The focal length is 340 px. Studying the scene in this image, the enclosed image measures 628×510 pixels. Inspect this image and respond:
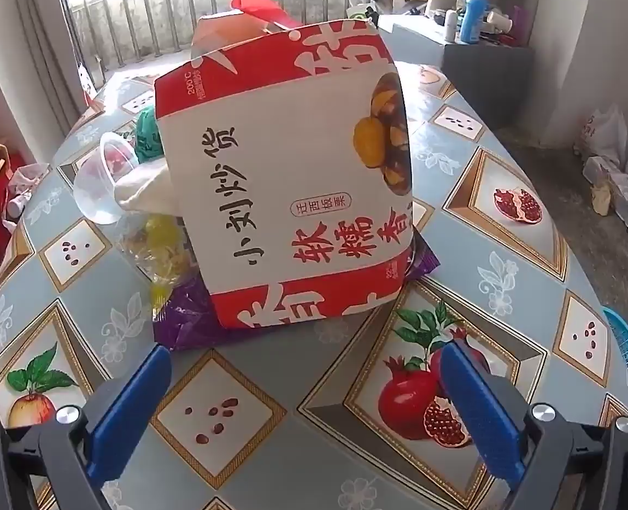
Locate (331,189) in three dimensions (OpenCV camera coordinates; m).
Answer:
(0.010, -0.035, 0.181)

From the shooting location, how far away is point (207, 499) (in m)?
0.15

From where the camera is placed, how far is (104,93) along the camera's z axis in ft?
1.59

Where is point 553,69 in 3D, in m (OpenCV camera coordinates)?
(0.985, -0.755, 0.954)

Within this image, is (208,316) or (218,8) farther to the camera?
(218,8)

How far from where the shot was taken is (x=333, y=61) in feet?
0.49

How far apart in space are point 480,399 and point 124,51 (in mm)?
2649

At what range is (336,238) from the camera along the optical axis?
19.1 cm

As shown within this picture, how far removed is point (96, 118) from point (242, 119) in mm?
420

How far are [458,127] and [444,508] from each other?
0.40 m

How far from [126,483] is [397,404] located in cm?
18.1

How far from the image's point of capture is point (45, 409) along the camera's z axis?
0.561ft

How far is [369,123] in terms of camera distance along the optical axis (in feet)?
0.54

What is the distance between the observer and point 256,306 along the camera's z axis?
207 millimetres

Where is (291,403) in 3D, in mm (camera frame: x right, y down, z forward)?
(-14, 91, 192)

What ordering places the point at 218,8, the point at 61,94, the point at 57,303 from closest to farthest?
the point at 57,303, the point at 61,94, the point at 218,8

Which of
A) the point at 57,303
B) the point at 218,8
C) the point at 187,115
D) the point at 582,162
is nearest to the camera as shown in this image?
the point at 187,115

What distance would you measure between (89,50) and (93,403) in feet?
8.80

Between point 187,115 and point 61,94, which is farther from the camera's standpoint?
point 61,94

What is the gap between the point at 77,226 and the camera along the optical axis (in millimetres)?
278

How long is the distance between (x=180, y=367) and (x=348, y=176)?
6.37 inches

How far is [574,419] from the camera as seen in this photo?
16.8 centimetres

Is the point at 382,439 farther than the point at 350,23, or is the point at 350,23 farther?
the point at 382,439
